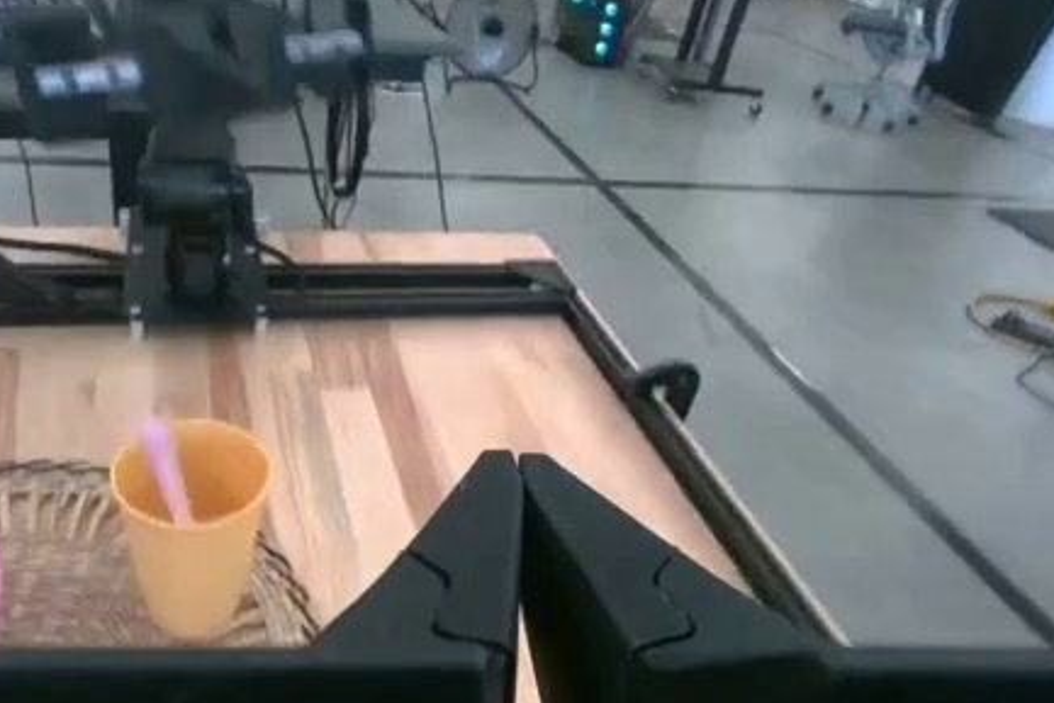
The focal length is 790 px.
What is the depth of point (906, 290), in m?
3.21
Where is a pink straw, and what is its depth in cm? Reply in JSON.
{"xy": [157, 431], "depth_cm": 43.3}
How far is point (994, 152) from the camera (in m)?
5.14
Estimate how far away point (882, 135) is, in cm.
513.4
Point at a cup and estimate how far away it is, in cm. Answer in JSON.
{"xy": [193, 555], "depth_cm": 39.5}
